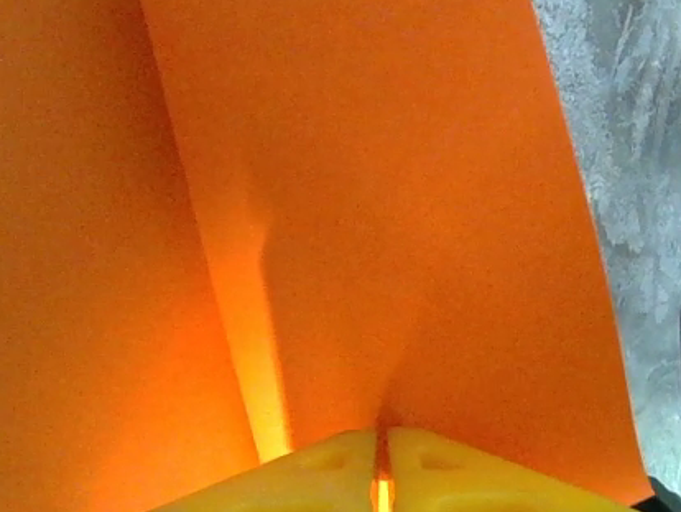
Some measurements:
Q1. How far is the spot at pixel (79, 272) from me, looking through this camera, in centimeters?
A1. 8.8 centimeters from the camera.

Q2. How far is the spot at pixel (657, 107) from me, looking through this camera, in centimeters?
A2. 19.8 centimeters from the camera.

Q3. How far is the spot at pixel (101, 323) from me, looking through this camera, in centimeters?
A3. 9.2 centimeters from the camera.

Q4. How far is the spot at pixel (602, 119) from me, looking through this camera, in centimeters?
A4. 17.6 centimeters from the camera.

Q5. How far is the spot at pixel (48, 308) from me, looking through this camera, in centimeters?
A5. 8.6 centimeters from the camera.

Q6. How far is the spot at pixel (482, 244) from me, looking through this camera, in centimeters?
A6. 8.2 centimeters from the camera.

